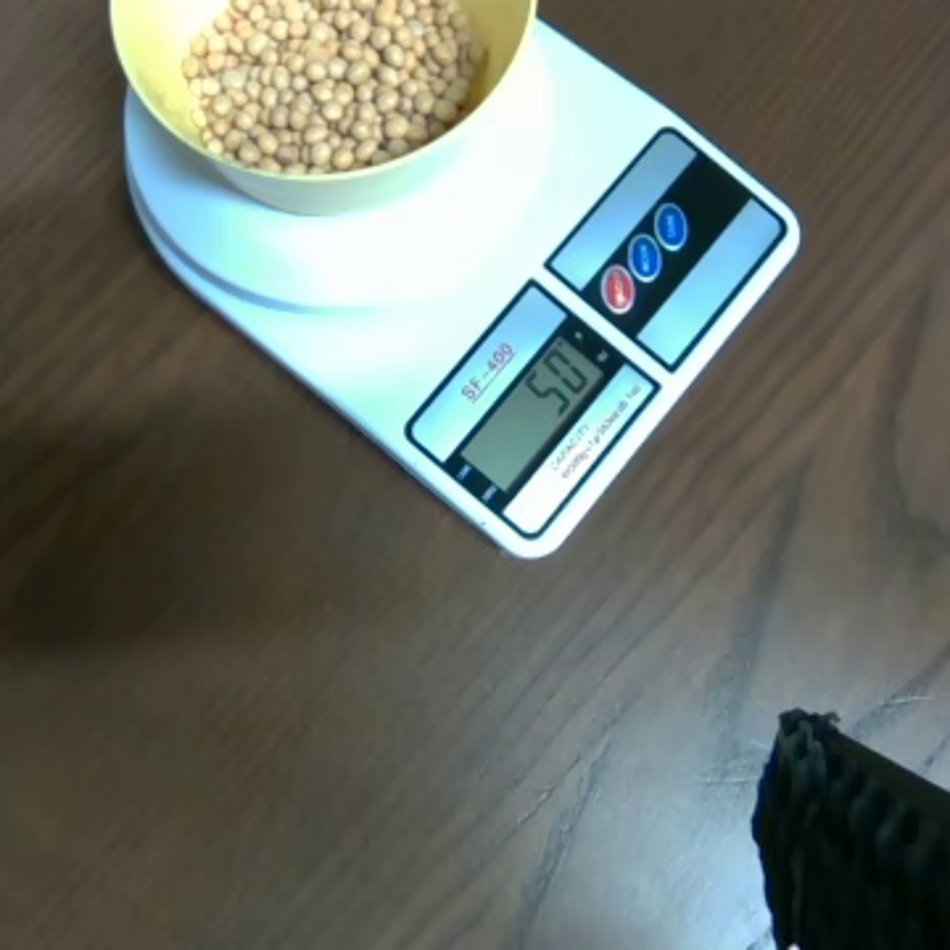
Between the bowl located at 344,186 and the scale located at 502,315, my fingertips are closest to the bowl.
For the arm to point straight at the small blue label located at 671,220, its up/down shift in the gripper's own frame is 2 centimetres up.
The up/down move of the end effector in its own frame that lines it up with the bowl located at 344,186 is 4 centimetres up.
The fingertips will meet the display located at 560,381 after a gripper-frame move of 6 centimetres to the right, 2 centimetres down and 19 centimetres forward.
